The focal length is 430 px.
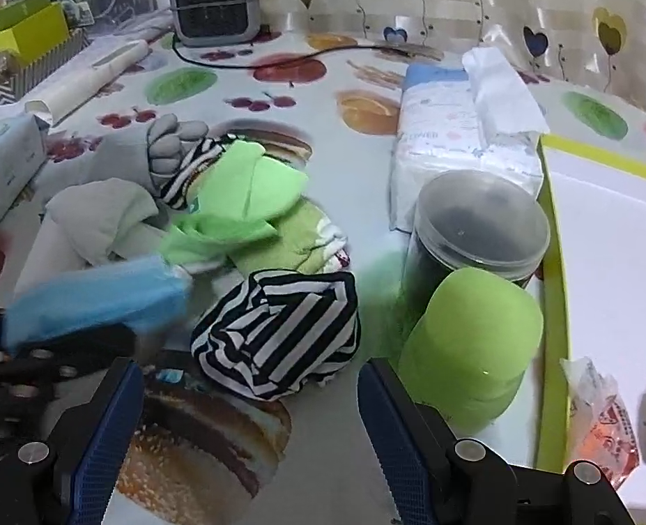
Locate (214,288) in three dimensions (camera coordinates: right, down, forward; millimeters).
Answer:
(-61, 15, 239)

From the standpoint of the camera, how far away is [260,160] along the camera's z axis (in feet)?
0.780

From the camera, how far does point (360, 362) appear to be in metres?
0.209

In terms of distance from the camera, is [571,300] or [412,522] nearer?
[412,522]

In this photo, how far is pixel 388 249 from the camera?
10.26 inches

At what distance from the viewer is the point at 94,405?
8.3 cm

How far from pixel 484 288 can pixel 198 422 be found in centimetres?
14.0

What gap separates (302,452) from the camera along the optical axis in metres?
0.178

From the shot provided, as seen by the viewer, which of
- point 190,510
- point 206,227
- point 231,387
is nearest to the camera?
point 190,510

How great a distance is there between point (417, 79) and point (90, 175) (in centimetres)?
24.4

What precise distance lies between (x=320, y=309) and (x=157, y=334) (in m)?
0.073

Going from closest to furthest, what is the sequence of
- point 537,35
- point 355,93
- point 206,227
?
point 206,227
point 355,93
point 537,35

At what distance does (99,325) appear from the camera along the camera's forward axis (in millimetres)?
153

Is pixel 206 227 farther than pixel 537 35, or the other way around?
pixel 537 35

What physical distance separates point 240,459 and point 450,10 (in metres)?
0.659

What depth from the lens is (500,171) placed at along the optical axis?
21.8 centimetres

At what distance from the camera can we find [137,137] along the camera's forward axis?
10.49 inches

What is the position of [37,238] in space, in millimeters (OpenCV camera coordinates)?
(-191, -16, 243)

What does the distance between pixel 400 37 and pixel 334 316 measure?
0.562 m

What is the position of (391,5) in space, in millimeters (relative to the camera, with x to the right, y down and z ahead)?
(120, -384, 564)

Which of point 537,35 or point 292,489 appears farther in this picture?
point 537,35

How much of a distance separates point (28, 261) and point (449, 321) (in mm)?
245

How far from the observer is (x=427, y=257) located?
0.199 metres
